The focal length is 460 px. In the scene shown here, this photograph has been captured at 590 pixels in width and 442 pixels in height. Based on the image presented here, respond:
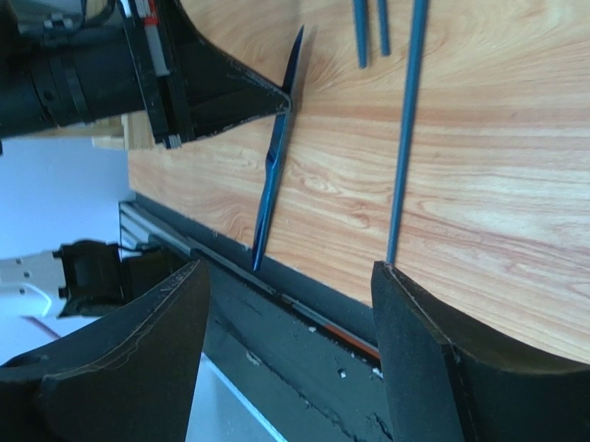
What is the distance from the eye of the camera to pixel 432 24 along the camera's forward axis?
0.242m

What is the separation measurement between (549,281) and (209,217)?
375 mm

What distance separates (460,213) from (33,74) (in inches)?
9.74

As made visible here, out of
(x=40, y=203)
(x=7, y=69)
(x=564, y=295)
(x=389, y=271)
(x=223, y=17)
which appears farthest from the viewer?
(x=40, y=203)

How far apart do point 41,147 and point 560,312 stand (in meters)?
0.799

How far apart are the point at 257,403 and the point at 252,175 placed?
220mm

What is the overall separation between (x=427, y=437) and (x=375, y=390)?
0.233 metres

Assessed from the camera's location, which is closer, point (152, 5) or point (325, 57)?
point (152, 5)

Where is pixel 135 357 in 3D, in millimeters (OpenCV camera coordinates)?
(-28, 24, 80)

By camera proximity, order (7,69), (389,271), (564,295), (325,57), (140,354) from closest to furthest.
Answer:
1. (140,354)
2. (389,271)
3. (564,295)
4. (7,69)
5. (325,57)

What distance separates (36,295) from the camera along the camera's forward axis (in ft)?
1.543

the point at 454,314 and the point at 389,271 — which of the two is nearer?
the point at 454,314

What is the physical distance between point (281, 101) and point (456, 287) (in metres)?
0.182

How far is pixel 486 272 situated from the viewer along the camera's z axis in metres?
0.230

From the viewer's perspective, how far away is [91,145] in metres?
0.803

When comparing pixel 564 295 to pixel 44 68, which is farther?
pixel 44 68

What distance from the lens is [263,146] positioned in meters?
0.399

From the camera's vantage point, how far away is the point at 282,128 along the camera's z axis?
14.39 inches

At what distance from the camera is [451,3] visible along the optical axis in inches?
9.08

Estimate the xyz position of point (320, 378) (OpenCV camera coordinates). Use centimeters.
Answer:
(2.0, 12.3, 35.6)

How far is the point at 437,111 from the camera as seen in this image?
0.803 ft

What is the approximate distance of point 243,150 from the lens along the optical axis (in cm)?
43.3

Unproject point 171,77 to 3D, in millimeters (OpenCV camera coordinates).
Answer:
(-76, -88, 276)
